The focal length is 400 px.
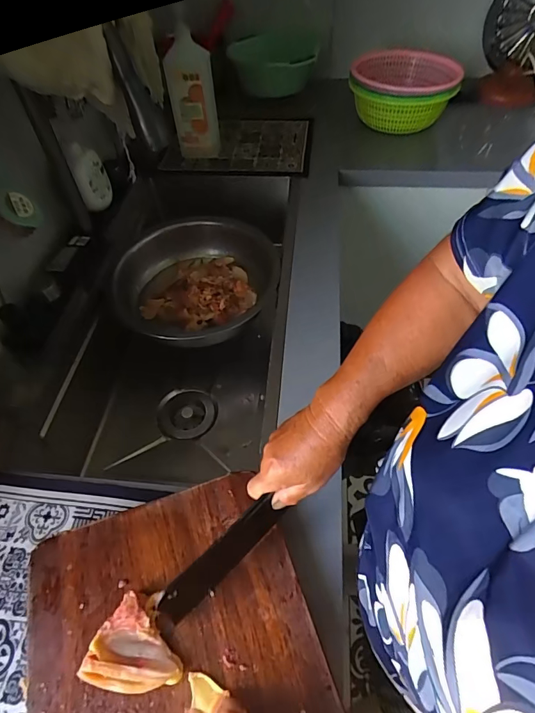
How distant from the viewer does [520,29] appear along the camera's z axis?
3.494ft

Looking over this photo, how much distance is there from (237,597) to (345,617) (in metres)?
0.87

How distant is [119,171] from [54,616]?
0.81 meters

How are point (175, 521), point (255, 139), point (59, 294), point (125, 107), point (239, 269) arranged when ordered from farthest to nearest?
point (255, 139), point (239, 269), point (59, 294), point (125, 107), point (175, 521)

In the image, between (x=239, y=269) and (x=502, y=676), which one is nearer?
(x=502, y=676)

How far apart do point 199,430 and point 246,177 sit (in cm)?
59.9

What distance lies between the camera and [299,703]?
14.59 inches

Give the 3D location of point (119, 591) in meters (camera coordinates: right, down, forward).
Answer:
(-0.158, 0.252, 0.431)

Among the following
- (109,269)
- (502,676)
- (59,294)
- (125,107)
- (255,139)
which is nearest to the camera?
(502,676)

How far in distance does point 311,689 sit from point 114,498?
12.06 inches

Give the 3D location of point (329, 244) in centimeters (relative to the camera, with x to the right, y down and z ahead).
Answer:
(15.7, -28.3, 101.8)

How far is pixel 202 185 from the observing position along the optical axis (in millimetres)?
954

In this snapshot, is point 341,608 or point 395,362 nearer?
point 395,362

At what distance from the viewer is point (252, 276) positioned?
0.96m

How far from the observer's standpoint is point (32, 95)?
594 millimetres

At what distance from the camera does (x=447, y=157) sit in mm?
1282

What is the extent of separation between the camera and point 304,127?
1034 millimetres

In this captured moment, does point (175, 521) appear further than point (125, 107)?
No

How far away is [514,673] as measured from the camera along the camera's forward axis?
7.05 inches

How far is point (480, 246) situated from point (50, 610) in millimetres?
534

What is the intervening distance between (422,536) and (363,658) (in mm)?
1053

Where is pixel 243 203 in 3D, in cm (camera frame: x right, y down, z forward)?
(-6.1, -38.8, 102.1)

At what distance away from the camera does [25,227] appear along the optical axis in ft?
1.96
